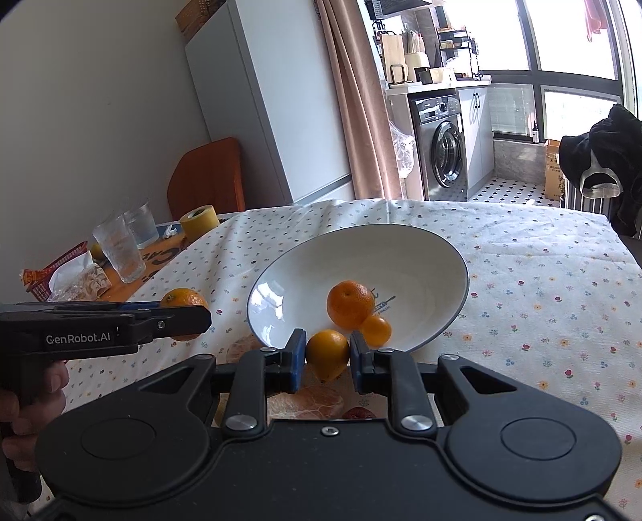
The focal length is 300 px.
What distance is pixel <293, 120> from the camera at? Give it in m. 0.993 meters
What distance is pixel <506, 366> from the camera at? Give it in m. 0.192 meters
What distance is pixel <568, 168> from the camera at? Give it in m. 0.774 meters
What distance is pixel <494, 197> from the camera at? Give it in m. 2.035 meters
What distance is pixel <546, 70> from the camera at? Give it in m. 1.534 meters
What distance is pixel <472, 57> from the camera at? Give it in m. 1.869 meters
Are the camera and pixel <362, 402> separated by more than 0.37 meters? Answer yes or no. No
